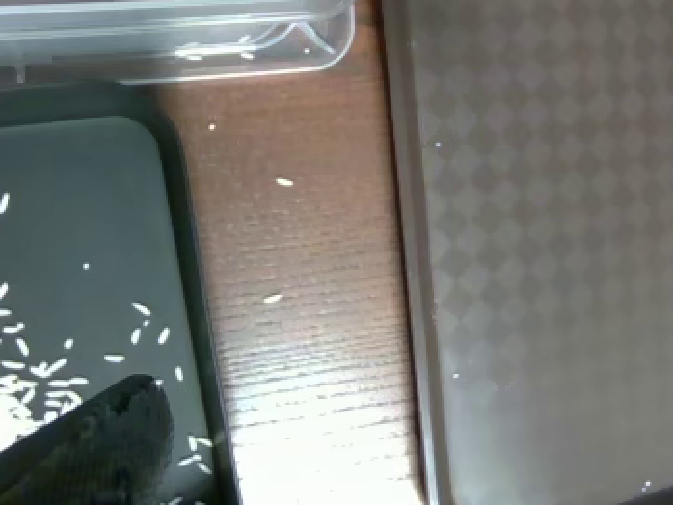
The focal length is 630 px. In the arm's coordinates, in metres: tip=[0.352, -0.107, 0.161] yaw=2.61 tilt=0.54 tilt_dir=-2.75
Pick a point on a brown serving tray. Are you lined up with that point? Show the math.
Brown serving tray: at (660, 186)
Going straight down, the gripper lands at: (283, 252)
Gap right in the image ≈ 0.182 m
Gap up in the image ≈ 0.027 m
Image right, in the arm's axes = (cos(yaw), sin(yaw)) = (cos(2.61), sin(2.61)) = (-0.862, 0.507)
Image up, in the arm's axes = (-sin(yaw), cos(yaw)) = (-0.507, -0.862)
Move = gap right × image right + gap up × image up = 0.182 × (-0.862, 0.507) + 0.027 × (-0.507, -0.862) = (-0.171, 0.069) m
Goal = tip + move = (0.352, -0.107) + (-0.171, 0.069) = (0.181, -0.038) m
Distance to move = √((-0.171)² + 0.069²) = 0.184 m
Lined up (within 0.02 m)? 0.184 ≥ 0.02, so no
